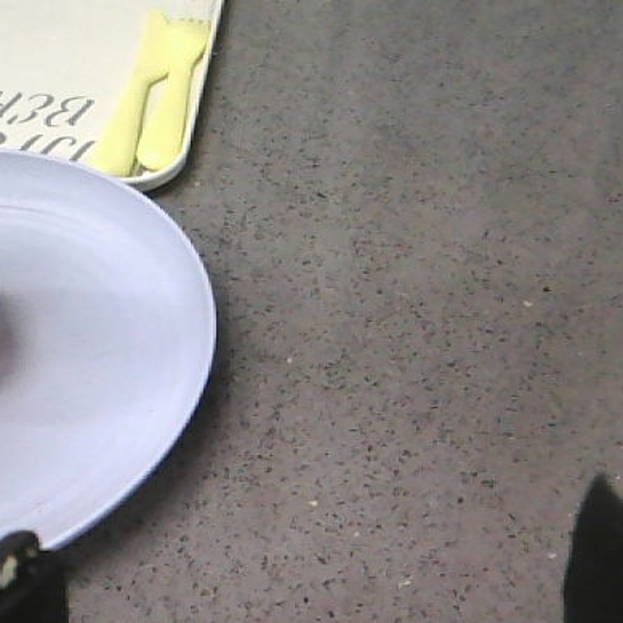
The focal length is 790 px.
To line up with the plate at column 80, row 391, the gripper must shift left.
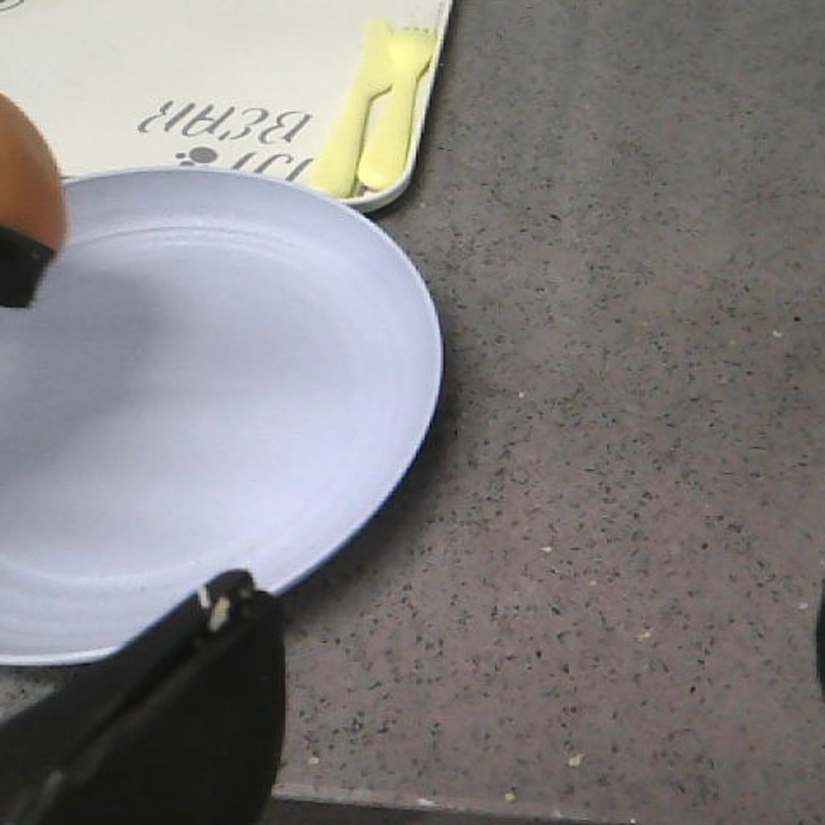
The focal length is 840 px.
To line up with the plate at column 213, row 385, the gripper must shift left.
